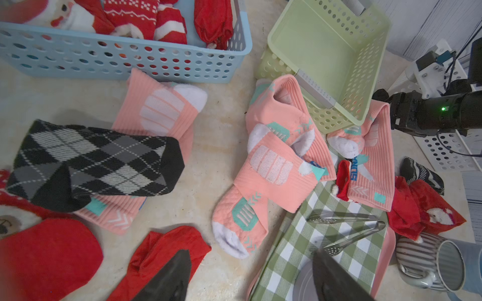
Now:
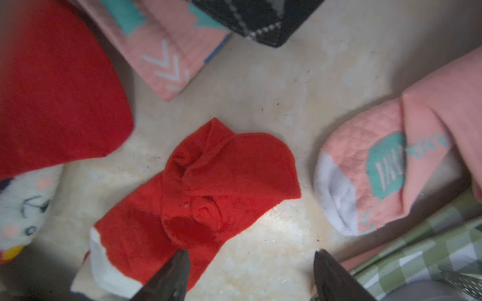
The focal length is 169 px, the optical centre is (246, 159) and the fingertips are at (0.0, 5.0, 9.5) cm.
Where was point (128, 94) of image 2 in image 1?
[98, 241]
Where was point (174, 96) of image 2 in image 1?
[126, 231]
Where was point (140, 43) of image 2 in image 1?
[106, 216]
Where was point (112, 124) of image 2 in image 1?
[90, 261]
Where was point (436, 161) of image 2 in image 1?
[265, 201]
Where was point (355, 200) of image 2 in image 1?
[237, 237]
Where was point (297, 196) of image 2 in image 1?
[209, 250]
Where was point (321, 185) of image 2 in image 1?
[217, 238]
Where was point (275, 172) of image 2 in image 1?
[190, 244]
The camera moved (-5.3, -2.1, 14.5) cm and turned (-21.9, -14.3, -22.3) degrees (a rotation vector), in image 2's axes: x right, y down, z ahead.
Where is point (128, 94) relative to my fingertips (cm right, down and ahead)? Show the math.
In image 1: (98, 241)
Lens distortion: small
Corrected for the turn = (98, 241) rotated by (21.9, 14.3, 22.3) degrees = (160, 124)
Parallax in x = 160 − 128 = 32 px
Pixels from centre = 160 − 246 = -86 px
Depth = (focal length × move right − pixels from centre × move ahead) ÷ parallax = (169 × (-5.3) − (-86) × 14.5) ÷ 32 = (-895.7 − (-1247)) ÷ 32 = 351.3 ÷ 32 = 11.0 cm
Right of the camera ≈ -7.7 cm
Down from the camera ≈ -4.0 cm
Offset = (right, down, depth) − fingertips = (-7.7, -4.0, 11.0) − (0.0, 5.0, 9.5) = (-7.7, -9.0, 1.5) cm
Would the fingertips close on that exact spot? no
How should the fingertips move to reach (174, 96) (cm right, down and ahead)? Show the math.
In image 1: (126, 231)
Lens distortion: small, but non-square pixels can throw off triangulation
Estimated depth ≈ 10.3 cm
Right of the camera ≈ -4.4 cm
Down from the camera ≈ -3.6 cm
Offset = (right, down, depth) − fingertips = (-4.4, -3.6, 10.3) − (0.0, 5.0, 9.5) = (-4.4, -8.6, 0.8) cm
Would the fingertips close on that exact spot? no
